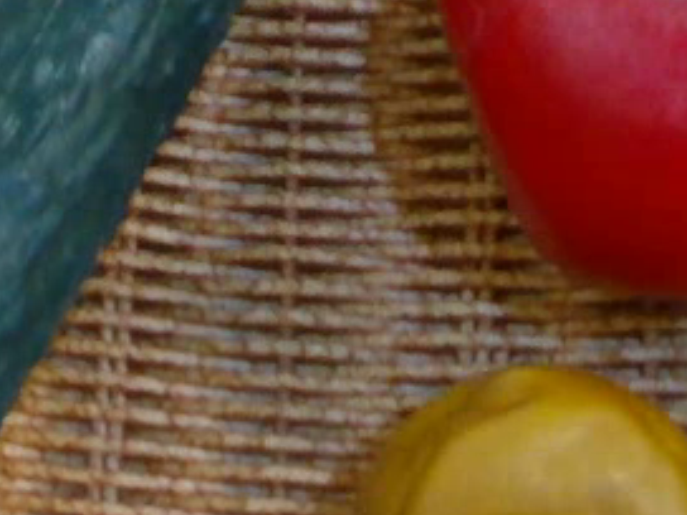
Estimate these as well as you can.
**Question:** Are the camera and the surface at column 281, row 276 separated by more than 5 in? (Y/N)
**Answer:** Y

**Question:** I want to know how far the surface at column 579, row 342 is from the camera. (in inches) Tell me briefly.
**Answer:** Roughly 9.6 in from the viewpoint.

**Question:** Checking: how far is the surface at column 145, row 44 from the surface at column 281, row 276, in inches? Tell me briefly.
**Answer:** 1.8 in

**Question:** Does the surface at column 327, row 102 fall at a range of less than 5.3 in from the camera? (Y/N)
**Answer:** N

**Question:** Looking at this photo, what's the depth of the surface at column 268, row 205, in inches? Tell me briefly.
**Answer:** 10.0 in or so.

